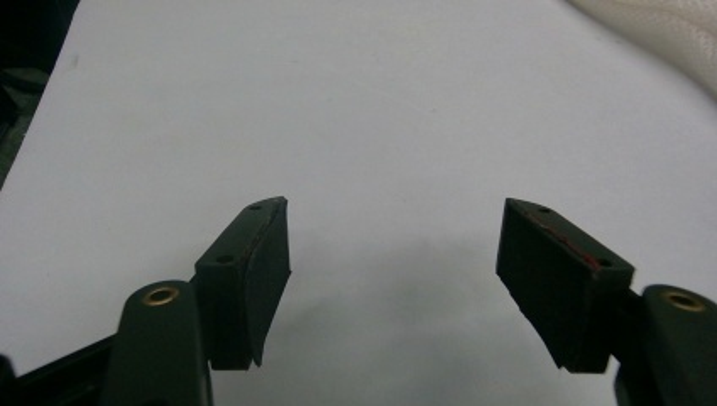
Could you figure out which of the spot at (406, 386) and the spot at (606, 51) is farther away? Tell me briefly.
The spot at (606, 51) is farther.
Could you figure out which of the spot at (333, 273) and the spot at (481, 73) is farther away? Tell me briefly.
The spot at (481, 73) is farther.
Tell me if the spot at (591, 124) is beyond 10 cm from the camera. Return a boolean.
true
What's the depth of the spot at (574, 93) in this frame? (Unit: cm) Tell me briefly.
20.1 cm, roughly.
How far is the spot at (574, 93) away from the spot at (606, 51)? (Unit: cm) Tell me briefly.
approx 5.7 cm
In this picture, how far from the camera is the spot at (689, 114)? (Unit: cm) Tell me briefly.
Depth: 19.4 cm.
